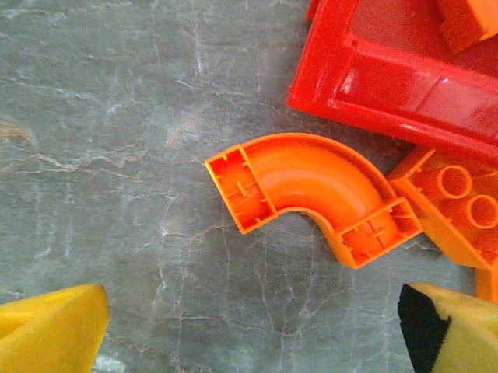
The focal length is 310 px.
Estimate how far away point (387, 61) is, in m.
0.10
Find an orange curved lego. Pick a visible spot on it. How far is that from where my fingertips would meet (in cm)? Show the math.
Where the fingertips would meet: pixel (249, 300), depth ~ 9.4 cm
Orange curved lego: pixel (268, 176), depth ~ 12.3 cm
Forward = object depth - fingertip depth = 12.3 - 9.4 = 2.9 cm
Right of the fingertips ~ 0.8 cm
Down from the fingertips ~ -3.9 cm
Distance = sqrt(forward**2 + right**2 + down**2) = sqrt(2.9**2 + 0.8**2 + (-3.9)**2) = 4.9 cm
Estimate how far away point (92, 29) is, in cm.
13.8
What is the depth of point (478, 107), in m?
0.10
